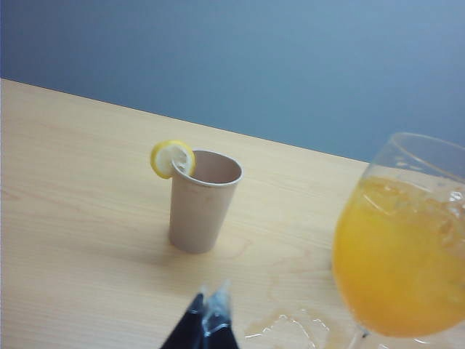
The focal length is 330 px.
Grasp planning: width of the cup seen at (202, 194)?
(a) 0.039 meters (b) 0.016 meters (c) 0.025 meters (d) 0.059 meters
d
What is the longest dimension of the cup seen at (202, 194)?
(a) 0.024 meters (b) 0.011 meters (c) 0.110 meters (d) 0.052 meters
c
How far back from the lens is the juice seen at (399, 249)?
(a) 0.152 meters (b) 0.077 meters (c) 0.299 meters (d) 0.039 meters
a
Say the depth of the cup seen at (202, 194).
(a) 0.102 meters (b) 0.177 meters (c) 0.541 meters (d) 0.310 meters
d
